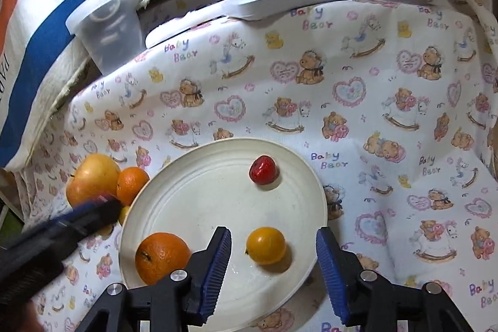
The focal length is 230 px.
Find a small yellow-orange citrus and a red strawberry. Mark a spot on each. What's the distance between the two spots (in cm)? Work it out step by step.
Small yellow-orange citrus: at (266, 245), depth ≈ 14.7 cm
Red strawberry: at (263, 169), depth ≈ 20.7 cm
Difference across the image ≈ 5.2 cm
Depth difference = 20.7 - 14.7 = 6.0 cm
Total distance = √(difference across the image² + depth difference²) = √(5.2² + 6.0²) = 7.9 cm
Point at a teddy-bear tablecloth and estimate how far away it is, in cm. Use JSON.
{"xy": [403, 146], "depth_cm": 21.8}
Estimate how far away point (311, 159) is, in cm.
23.9
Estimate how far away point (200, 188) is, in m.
0.232
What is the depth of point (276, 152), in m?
0.222
